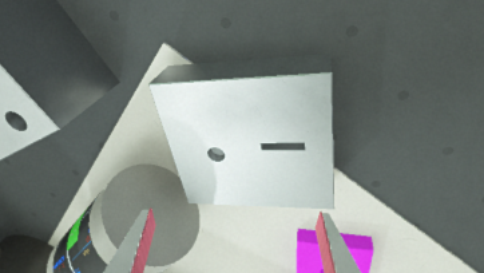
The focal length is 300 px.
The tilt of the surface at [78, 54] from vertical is 0°.
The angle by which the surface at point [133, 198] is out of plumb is 0°.
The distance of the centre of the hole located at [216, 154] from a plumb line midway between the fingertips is 0.7 inches.
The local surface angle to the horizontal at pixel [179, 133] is 0°.
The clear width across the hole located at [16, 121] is 0.4 inches.
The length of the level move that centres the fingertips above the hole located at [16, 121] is 3.8 inches.
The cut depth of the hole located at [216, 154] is 0.2 inches.
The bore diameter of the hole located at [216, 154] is 0.3 inches.
